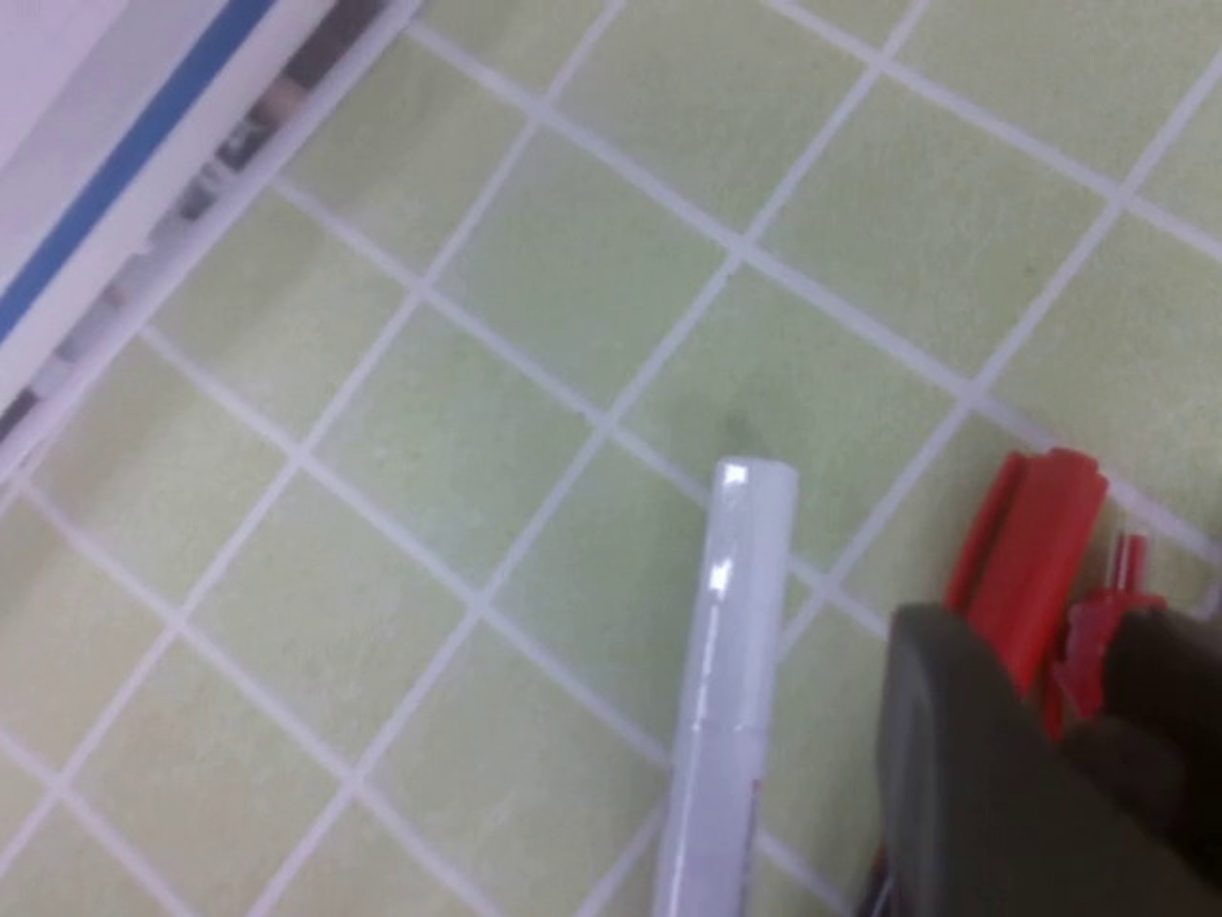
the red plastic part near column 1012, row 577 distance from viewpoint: 17.9 cm
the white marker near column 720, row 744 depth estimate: 18.4 cm
